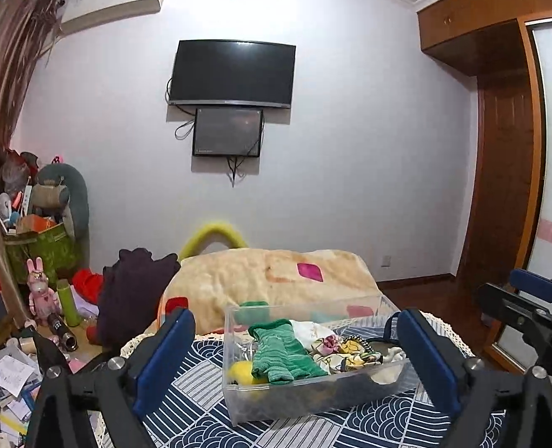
**Question:** Is the floral cloth at x=347, y=349 nearer the camera than the surface at x=268, y=129, or is it the reverse? Answer in a sentence.
**Answer:** The floral cloth at x=347, y=349 is nearer the lens.

**Question:** Is the beige blanket at x=271, y=277 nearer the camera than the wooden door at x=501, y=177, or is it the reverse? Answer in a sentence.
**Answer:** The beige blanket is nearer the lens.

**Question:** Is the dark garment at x=133, y=286 nearer the camera than the surface at x=253, y=409, or is it the reverse? Answer in a sentence.
**Answer:** The surface at x=253, y=409 is nearer the lens.

**Question:** Is the green knit cloth at x=284, y=353 nearer the camera than the surface at x=459, y=329, or is it the reverse? Answer in a sentence.
**Answer:** The green knit cloth at x=284, y=353 is nearer the lens.

**Question:** Is the surface at x=224, y=384 nearer the camera than the surface at x=207, y=390, or is it the reverse? Answer in a sentence.
**Answer:** The surface at x=224, y=384 is nearer the lens.

